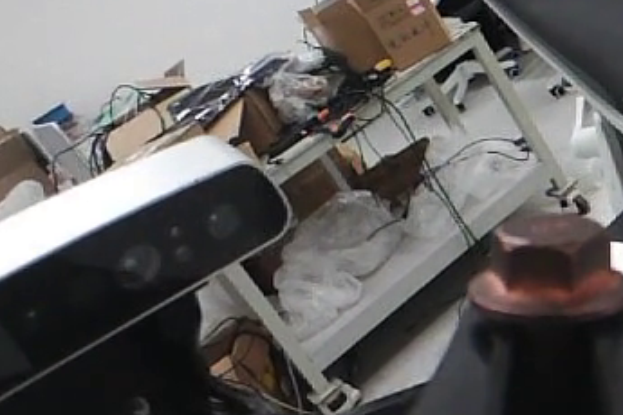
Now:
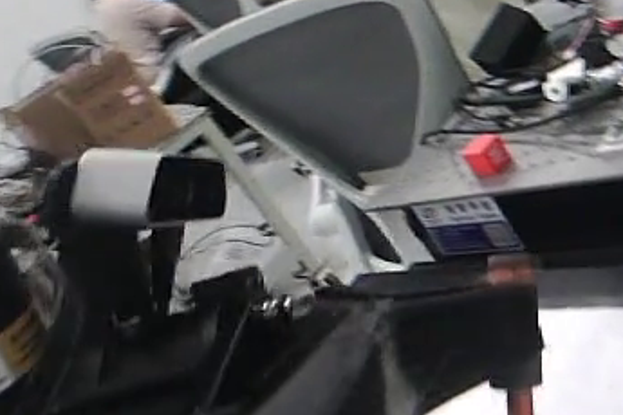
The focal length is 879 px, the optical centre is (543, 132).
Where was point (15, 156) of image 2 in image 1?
[313, 54]
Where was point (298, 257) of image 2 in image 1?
[550, 175]
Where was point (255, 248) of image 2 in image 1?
[513, 162]
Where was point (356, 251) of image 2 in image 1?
[616, 177]
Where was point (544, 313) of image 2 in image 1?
out of view
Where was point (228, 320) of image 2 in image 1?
moved
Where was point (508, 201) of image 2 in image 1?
out of view
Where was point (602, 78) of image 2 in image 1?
out of view
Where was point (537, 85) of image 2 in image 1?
out of view
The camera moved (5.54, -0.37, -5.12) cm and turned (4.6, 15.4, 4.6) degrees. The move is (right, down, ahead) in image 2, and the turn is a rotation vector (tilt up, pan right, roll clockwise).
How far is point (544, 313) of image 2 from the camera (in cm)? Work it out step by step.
Same point in image 1: out of view, so can't triangulate
Depth: about 73.6 cm
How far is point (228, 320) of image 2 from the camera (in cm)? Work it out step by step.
Same point in image 1: it moved, so can't triangulate
Depth: about 29.5 cm
